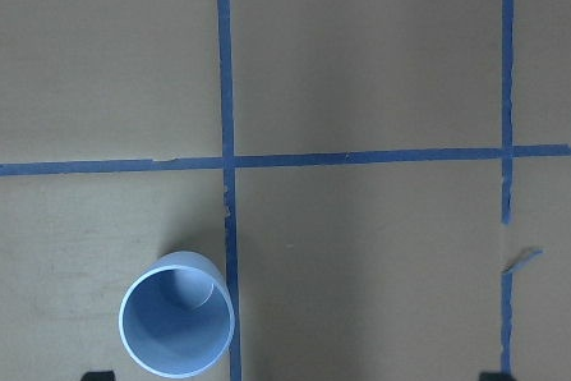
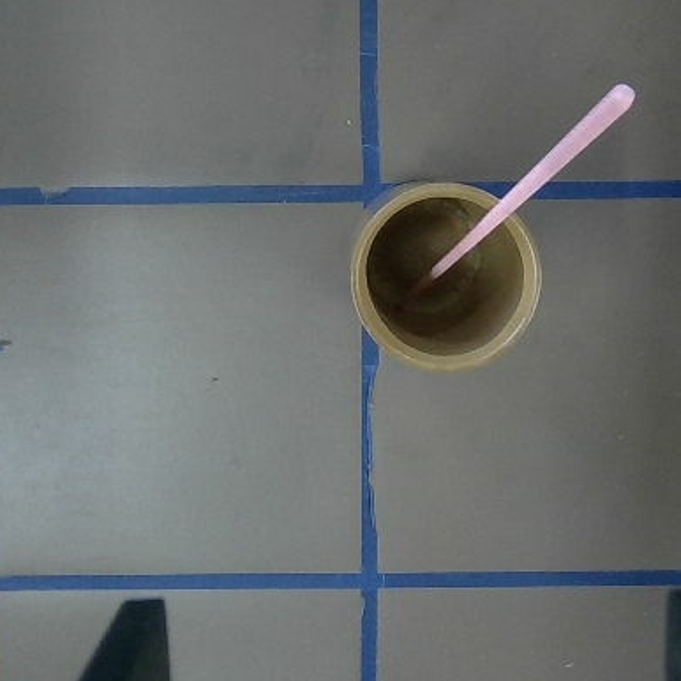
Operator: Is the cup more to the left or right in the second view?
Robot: right
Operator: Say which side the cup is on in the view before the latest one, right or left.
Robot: left
